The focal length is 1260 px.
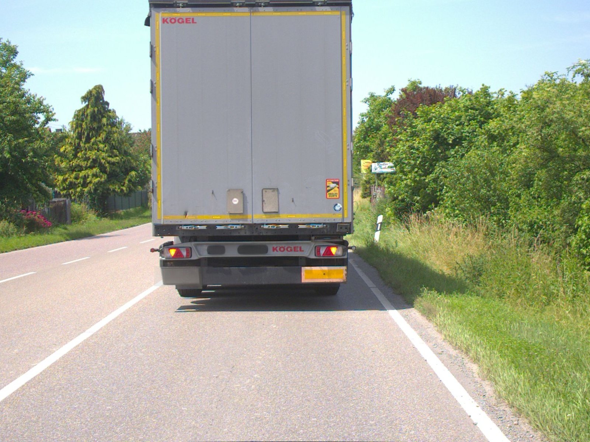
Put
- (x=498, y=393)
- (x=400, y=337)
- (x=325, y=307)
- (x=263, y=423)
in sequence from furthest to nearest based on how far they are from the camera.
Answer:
(x=325, y=307), (x=400, y=337), (x=498, y=393), (x=263, y=423)

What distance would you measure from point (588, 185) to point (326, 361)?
46.3 ft

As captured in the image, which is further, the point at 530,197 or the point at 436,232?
the point at 436,232

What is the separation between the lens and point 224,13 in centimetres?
1544

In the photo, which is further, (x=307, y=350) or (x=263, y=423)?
(x=307, y=350)

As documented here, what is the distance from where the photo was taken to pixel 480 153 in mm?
29729

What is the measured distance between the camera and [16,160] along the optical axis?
156ft

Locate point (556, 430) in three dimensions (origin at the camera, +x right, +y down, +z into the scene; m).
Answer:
(1.57, 1.25, 7.57)

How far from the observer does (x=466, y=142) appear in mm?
35414

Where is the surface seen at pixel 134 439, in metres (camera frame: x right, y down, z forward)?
(-0.99, 1.35, 7.84)

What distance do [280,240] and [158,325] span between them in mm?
4463

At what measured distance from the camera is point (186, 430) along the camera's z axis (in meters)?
8.15

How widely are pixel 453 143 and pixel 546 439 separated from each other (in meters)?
28.2

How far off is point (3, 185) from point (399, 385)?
39.2 meters

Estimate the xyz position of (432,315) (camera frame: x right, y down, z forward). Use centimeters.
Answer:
(166, 114, 1528)

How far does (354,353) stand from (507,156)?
16.2 meters

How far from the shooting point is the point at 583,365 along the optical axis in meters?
9.80

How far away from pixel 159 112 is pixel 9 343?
11.8 ft

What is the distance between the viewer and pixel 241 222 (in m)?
15.6

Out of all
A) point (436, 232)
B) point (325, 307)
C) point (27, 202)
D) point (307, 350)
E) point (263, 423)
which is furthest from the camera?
point (27, 202)

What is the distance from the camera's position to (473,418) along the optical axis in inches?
336

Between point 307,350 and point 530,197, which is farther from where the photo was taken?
point 530,197

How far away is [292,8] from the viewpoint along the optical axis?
15487mm
